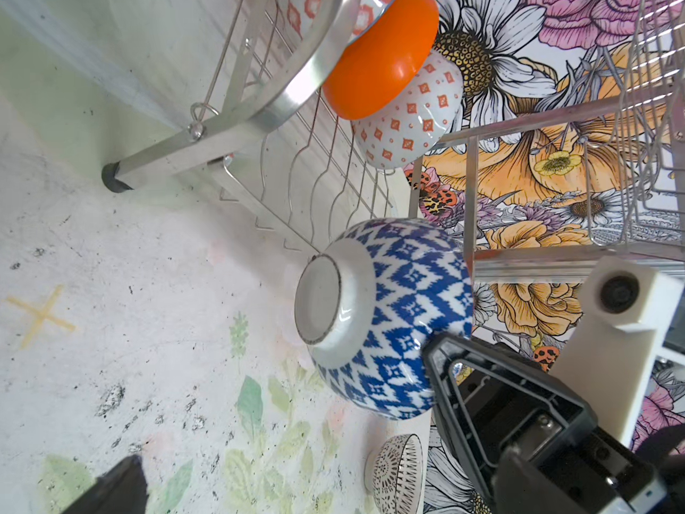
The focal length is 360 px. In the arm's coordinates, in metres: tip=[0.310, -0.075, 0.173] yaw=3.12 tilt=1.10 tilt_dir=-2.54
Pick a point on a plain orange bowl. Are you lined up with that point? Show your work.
Plain orange bowl: at (380, 62)
Going straight down, the gripper lands at: (40, 399)
Offset right in the picture ≈ 0.160 m
Offset up in the picture ≈ 0.215 m
Picture right, in the arm's axes = (cos(yaw), sin(yaw)) = (cos(3.12), sin(3.12)) = (-1.000, 0.022)
Picture up, in the arm's axes = (-sin(yaw), cos(yaw)) = (-0.022, -1.000)
Move = offset right × picture right + offset up × picture up = 0.160 × (-1.000, 0.022) + 0.215 × (-0.022, -1.000) = (-0.165, -0.211) m
New position = tip + move = (0.310, -0.075) + (-0.165, -0.211) = (0.145, -0.286) m
Length of the move = √((-0.165)² + (-0.211)²) = 0.268 m
Lined up (within 0.02 m)? 0.268 ≥ 0.02, so no
